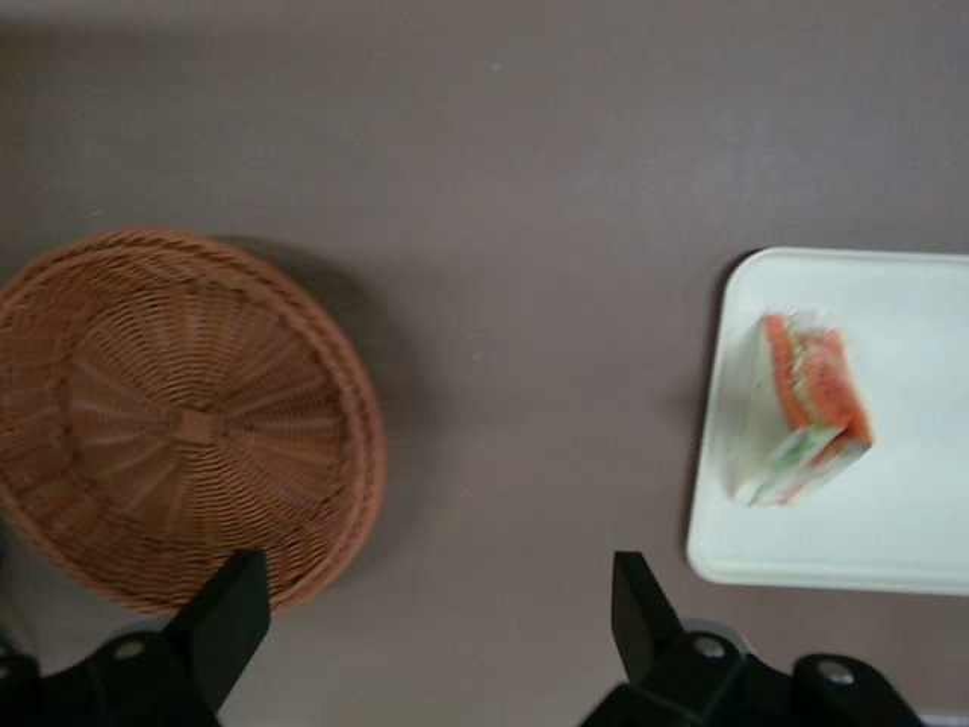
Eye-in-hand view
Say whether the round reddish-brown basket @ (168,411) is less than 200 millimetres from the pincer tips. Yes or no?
No
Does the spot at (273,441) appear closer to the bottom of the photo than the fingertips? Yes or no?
No.
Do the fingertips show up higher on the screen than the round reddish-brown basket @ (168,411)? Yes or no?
No.
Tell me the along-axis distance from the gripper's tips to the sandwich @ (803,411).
Roughly 20.3 centimetres.
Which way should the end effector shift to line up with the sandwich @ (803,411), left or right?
The sandwich @ (803,411)? right.
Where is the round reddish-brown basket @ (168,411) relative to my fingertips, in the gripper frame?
It's 23.1 centimetres to the left, 2.5 centimetres down and 28.4 centimetres forward in the gripper's frame.
